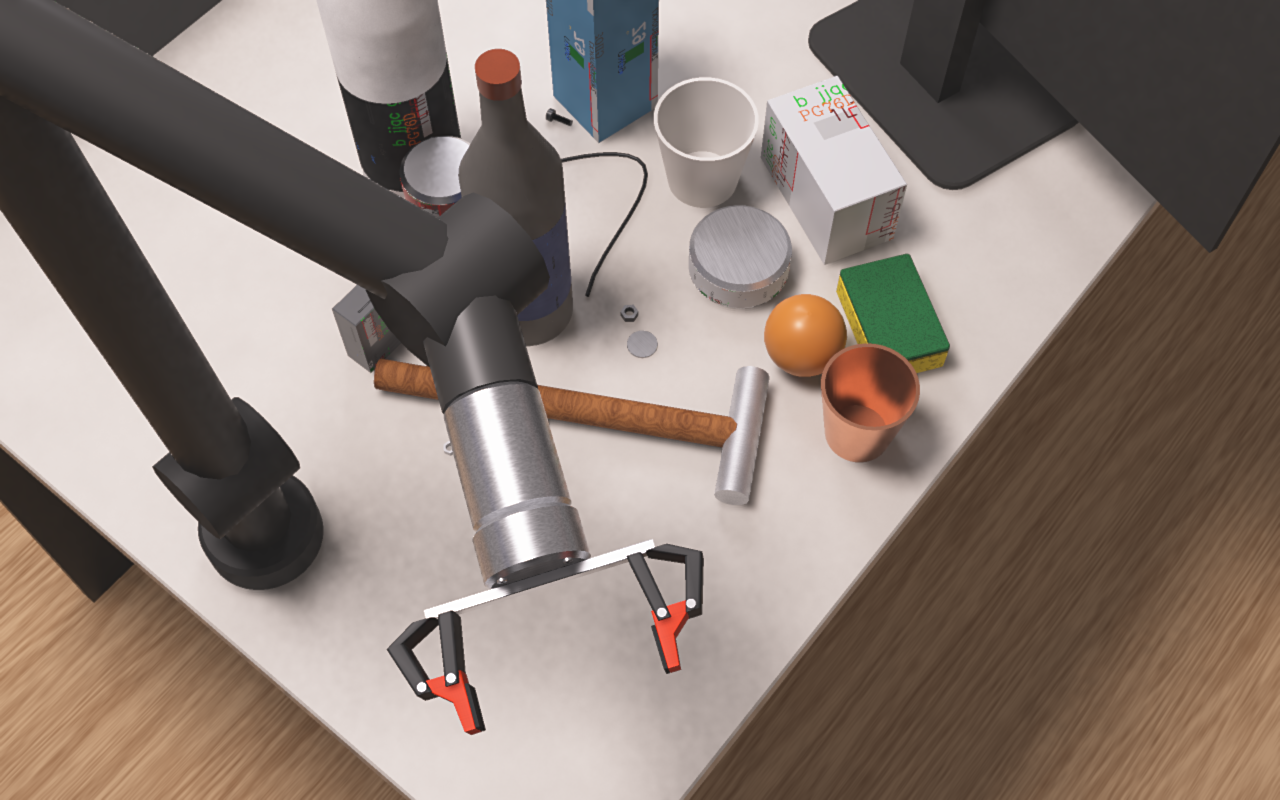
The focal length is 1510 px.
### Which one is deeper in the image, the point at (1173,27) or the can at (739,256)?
can at (739,256)

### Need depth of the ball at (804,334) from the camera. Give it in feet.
3.8

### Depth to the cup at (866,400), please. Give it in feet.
3.9

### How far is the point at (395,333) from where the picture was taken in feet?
2.7

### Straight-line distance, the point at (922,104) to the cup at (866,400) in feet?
1.0

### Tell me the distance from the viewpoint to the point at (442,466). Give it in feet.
3.9

